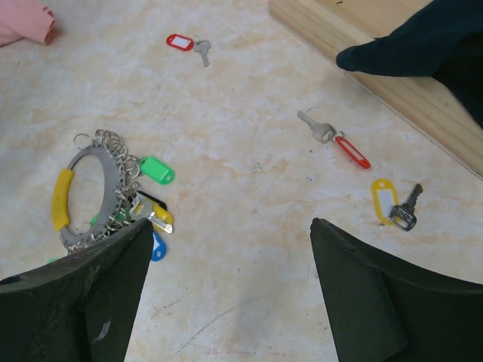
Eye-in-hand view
Between the red tag at pixel 183,43 and the yellow grip at pixel 61,220, how far is it? I need it in mm.
Answer:
I get 292 mm.
Does the green-tagged key at pixel 152,166 fit in 40 mm of space side to side? (Y/N)
Answer:
Y
How far is the red tag at pixel 183,43 from me, looking through this camera? I need it in mm.
Answer:
Roughly 431 mm from the viewpoint.
Checking: how far is the yellow grip at pixel 61,220 from my camera right now? I need it in mm.
Answer:
334 mm, roughly.
